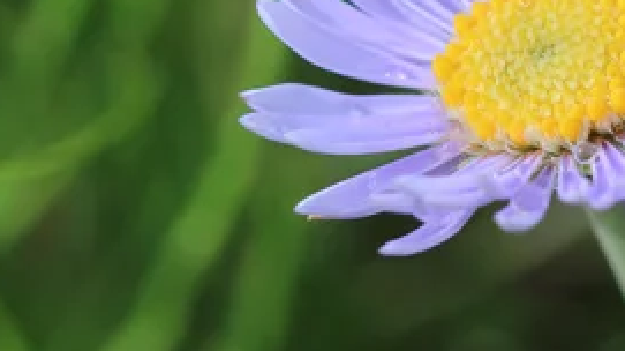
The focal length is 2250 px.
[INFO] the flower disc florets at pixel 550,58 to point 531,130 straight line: 6 mm
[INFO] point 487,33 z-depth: 149 mm
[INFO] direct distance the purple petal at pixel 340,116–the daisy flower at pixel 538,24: 15 mm
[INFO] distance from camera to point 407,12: 153 mm
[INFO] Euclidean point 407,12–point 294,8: 9 mm
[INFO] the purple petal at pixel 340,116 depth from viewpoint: 143 mm
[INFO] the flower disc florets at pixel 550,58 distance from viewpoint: 147 mm
